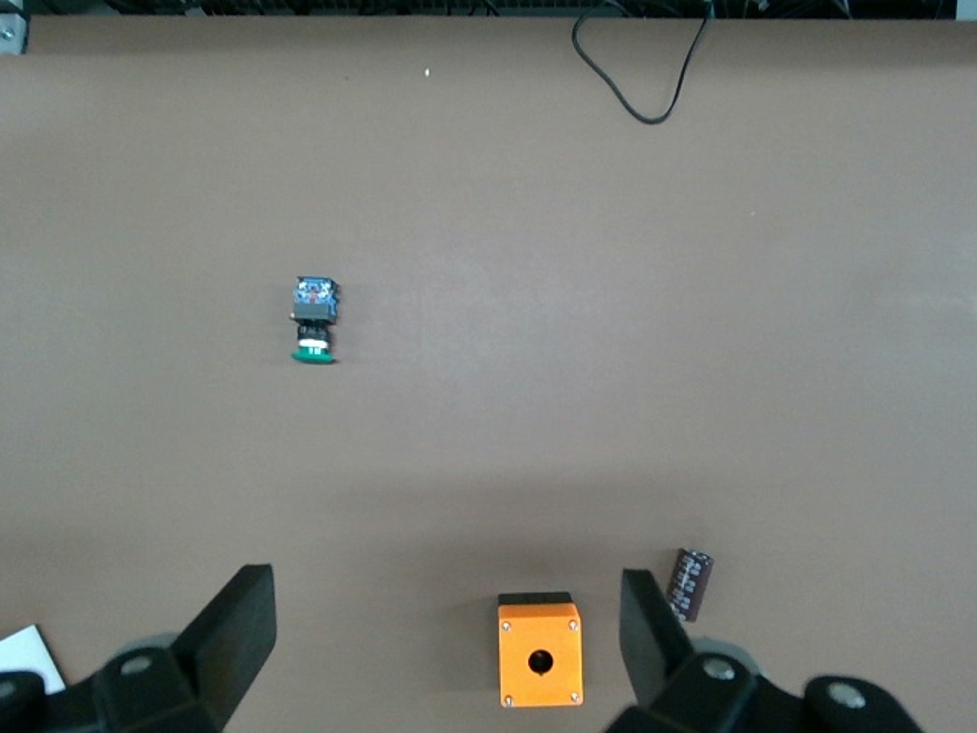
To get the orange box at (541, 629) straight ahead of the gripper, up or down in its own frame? down
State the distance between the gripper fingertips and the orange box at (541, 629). about 397 mm
